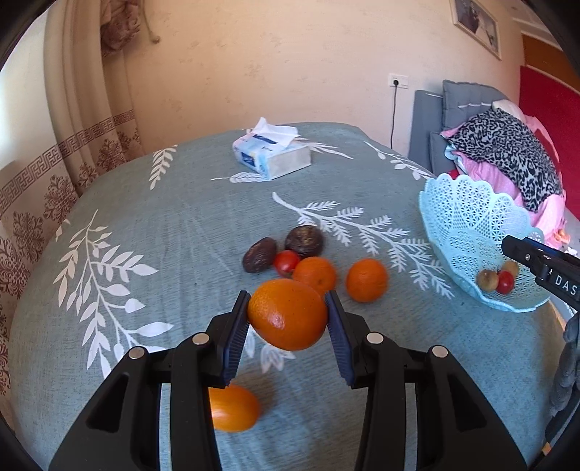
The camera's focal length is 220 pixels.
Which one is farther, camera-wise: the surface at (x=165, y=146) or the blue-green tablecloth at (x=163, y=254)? surface at (x=165, y=146)
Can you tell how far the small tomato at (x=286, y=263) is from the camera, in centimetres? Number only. 20.8
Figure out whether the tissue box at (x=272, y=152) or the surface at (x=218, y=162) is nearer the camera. tissue box at (x=272, y=152)
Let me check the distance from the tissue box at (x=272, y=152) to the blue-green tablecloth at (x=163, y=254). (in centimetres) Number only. 22.1
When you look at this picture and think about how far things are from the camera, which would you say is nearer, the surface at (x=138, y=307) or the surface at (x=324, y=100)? surface at (x=138, y=307)
